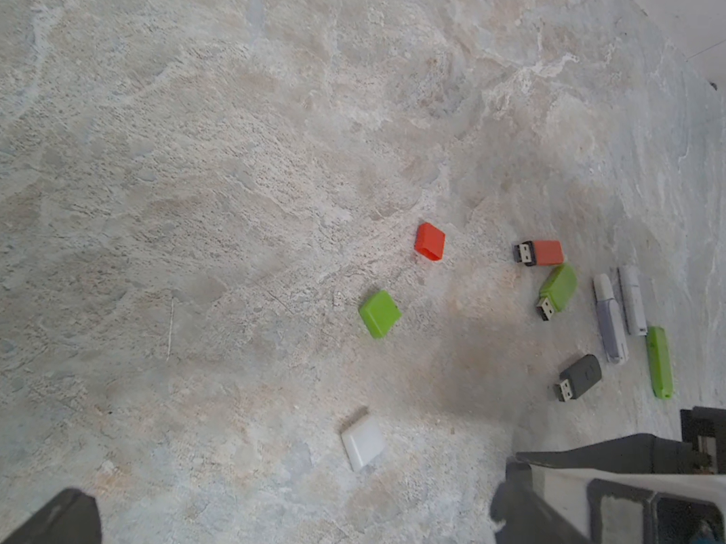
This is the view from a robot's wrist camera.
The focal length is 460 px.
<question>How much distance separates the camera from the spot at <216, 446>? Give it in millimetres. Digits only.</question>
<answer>178</answer>
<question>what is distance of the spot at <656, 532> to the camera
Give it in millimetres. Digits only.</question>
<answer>173</answer>
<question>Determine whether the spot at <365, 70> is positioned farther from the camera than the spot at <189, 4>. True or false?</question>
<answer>true</answer>
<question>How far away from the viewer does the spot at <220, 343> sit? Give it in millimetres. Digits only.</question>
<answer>185</answer>
